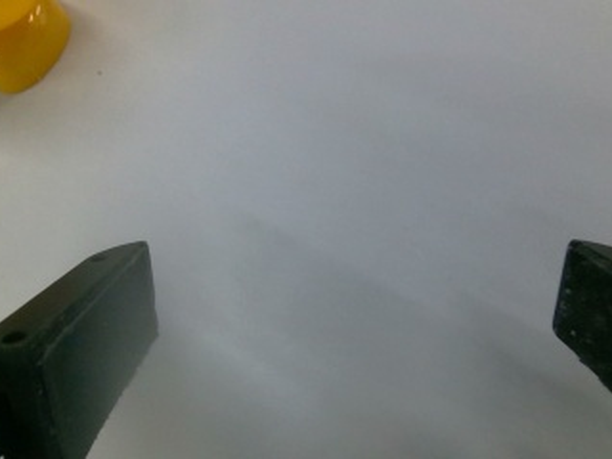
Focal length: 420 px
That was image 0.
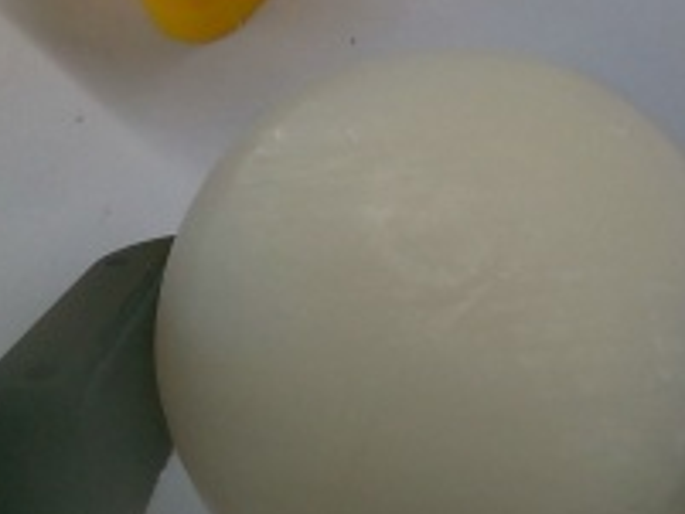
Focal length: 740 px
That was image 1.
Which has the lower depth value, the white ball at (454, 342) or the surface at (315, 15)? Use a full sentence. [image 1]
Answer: Weighing the white ball at (454, 342) against the surface at (315, 15) for camera distance, the nearer is the white ball at (454, 342).
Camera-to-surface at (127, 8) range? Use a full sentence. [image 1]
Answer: The surface at (127, 8) appears at a camera distance of 0.183 m.
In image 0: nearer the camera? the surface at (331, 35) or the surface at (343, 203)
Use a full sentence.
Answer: Comparing the surface at (331, 35) and the surface at (343, 203), the smaller distance from the camera belongs to the surface at (343, 203).
